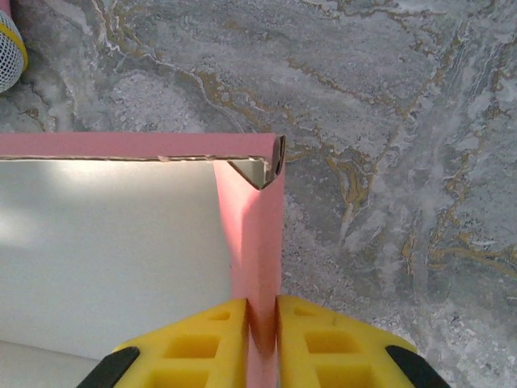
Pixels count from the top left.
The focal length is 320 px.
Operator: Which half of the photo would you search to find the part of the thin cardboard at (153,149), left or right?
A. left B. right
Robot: A
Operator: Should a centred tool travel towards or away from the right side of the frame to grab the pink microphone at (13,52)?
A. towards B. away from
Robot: B
